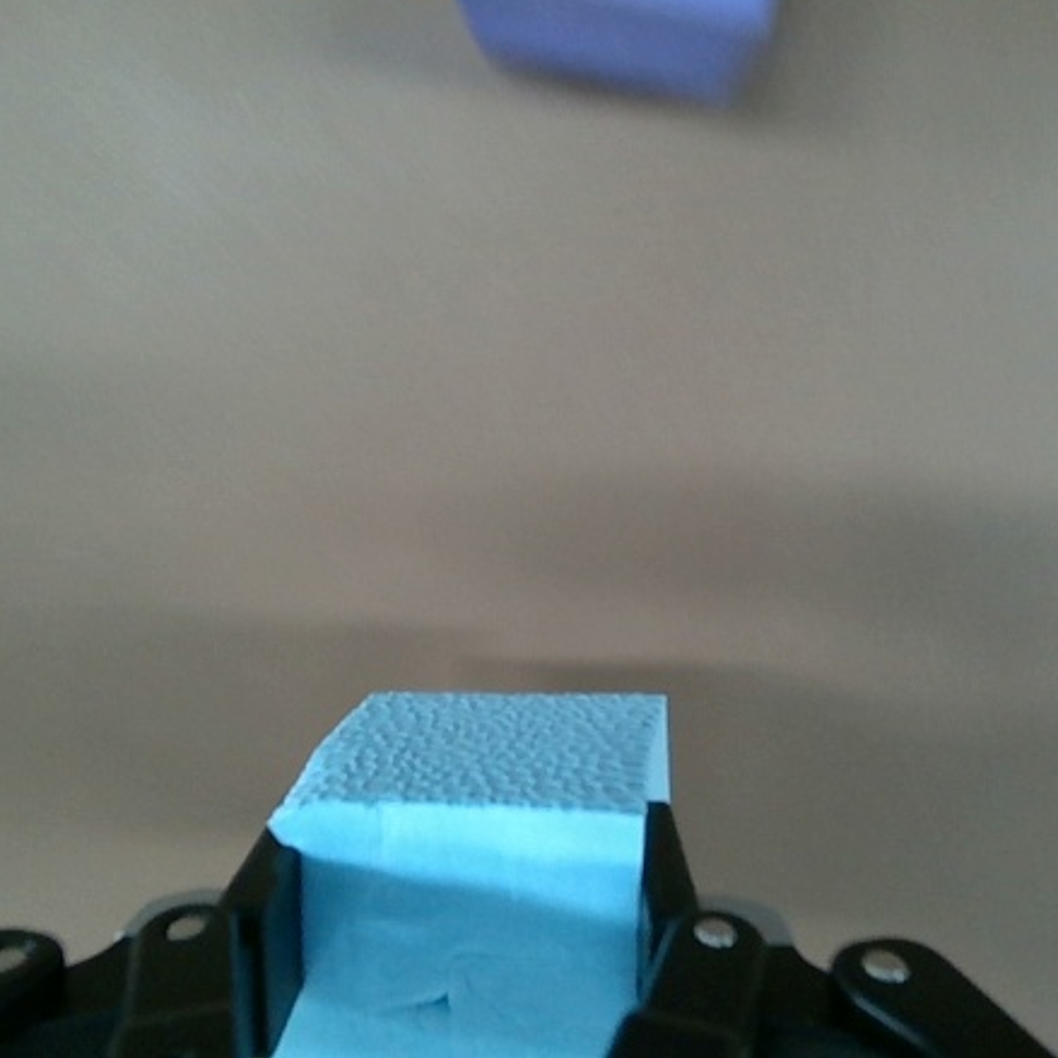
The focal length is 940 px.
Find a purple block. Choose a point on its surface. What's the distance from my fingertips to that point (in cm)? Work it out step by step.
Where the fingertips would meet: pixel (482, 849), depth: about 16.4 cm
Purple block: pixel (647, 10), depth: about 16.4 cm
Ahead = object depth - fingertip depth = 16.4 - 16.4 = 0.0 cm
Right of the fingertips: about 2.9 cm
Down from the fingertips: about -14.8 cm
Total distance = sqrt(ahead^2 + right^2 + down^2) = sqrt(0.0^2 + 2.9^2 + (-14.8)^2) = 15.1 cm
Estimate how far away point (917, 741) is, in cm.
24.9
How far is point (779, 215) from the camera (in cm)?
22.4
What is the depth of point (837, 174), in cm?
22.2
